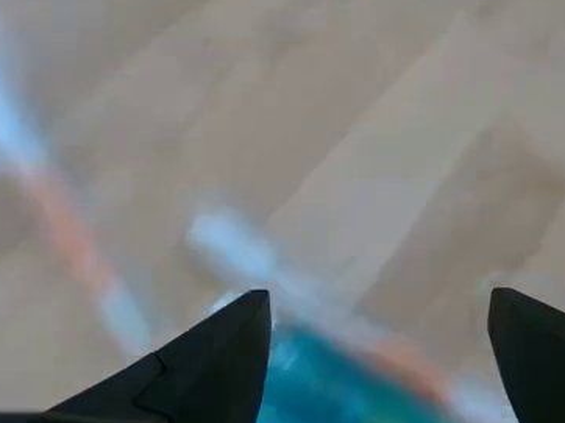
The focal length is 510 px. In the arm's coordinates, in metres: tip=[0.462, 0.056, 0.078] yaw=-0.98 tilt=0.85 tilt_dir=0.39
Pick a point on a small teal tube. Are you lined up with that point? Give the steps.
Small teal tube: at (342, 406)
Spot straight below the gripper: (309, 373)
Offset right in the picture ≈ 0.012 m
Offset up in the picture ≈ -0.011 m
Picture right, in the arm's axes = (cos(yaw), sin(yaw)) = (cos(-0.98), sin(-0.98)) = (0.557, -0.830)
Picture up, in the arm's axes = (-sin(yaw), cos(yaw)) = (0.830, 0.557)
Move = offset right · picture right + offset up · picture up = 0.012 · (0.557, -0.830) + (-0.011) · (0.830, 0.557) = (-0.002, -0.016) m
New position = tip + move = (0.462, 0.056) + (-0.002, -0.016) = (0.460, 0.040) m
Length of the move = √((-0.002)² + (-0.016)²) = 0.016 m
Lined up (within 0.02 m)? 0.016 < 0.02, so yes
